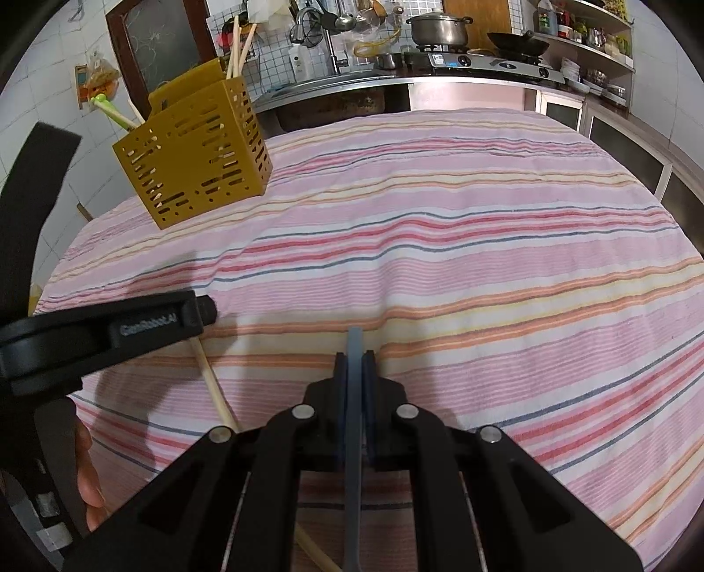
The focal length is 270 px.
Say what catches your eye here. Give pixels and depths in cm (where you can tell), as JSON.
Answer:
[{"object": "pink striped tablecloth", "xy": [483, 264], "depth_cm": 14.7}, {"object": "thin grey-blue utensil handle", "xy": [353, 441]}, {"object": "pot", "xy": [437, 28]}]

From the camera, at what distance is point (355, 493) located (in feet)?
0.272

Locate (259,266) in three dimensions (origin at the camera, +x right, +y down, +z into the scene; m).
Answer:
(-0.065, -0.016, 0.182)

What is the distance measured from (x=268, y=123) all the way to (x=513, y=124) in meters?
0.942

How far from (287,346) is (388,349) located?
0.053 metres

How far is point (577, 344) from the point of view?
0.102m

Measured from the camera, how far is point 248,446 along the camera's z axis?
0.062 metres

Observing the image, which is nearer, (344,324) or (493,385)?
(493,385)

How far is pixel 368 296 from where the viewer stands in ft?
0.487

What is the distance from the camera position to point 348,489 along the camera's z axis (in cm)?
8.4

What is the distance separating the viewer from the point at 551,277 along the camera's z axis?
130 millimetres

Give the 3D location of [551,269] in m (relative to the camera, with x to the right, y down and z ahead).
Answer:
(0.121, -0.012, 0.133)

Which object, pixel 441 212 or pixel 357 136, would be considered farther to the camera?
pixel 357 136

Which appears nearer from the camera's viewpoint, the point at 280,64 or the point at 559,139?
the point at 559,139

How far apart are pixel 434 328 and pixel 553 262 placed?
0.094 meters

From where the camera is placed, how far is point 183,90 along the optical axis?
0.680 ft

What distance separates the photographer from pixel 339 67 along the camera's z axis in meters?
1.006

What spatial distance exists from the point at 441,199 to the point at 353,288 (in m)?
0.102
